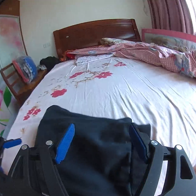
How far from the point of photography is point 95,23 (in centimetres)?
146.0

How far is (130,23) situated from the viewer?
1.492 meters

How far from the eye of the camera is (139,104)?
0.323 metres

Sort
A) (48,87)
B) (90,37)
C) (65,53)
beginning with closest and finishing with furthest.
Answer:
(48,87)
(65,53)
(90,37)

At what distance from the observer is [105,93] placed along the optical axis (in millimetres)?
420

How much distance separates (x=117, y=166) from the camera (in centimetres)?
13.7

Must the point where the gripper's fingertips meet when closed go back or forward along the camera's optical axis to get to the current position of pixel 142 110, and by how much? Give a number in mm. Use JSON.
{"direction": "forward", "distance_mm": 167}

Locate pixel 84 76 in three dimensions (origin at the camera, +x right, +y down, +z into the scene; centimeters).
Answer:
(-9.6, -14.8, 62.9)

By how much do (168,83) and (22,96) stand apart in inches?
57.14

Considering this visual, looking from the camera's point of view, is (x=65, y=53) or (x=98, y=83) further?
(x=65, y=53)

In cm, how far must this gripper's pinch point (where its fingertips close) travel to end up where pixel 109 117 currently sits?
17.7

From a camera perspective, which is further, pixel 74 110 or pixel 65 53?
pixel 65 53

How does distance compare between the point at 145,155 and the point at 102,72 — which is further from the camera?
the point at 102,72

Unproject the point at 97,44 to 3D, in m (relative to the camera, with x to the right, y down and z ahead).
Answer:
(-0.021, -1.071, 1.660)

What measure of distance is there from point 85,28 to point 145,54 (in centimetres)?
146.3

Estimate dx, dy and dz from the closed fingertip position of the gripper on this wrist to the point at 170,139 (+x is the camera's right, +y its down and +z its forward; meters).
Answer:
(0.197, 0.075, 0.058)

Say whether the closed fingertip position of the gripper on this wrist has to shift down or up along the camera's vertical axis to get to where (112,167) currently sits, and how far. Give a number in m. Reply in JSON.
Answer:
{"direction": "down", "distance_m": 0.088}

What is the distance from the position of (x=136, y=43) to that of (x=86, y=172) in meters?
1.146

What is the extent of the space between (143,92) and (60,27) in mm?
2021

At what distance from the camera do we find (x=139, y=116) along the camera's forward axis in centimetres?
27.9

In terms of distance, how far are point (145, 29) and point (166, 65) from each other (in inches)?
58.82

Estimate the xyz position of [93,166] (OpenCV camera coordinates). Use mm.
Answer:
(-9, 132, 145)

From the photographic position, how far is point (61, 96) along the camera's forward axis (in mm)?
474

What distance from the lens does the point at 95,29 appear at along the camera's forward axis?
1513 mm

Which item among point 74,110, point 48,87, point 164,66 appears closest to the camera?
point 74,110

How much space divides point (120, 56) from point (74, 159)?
988 millimetres

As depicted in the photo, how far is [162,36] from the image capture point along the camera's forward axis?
38.99 inches
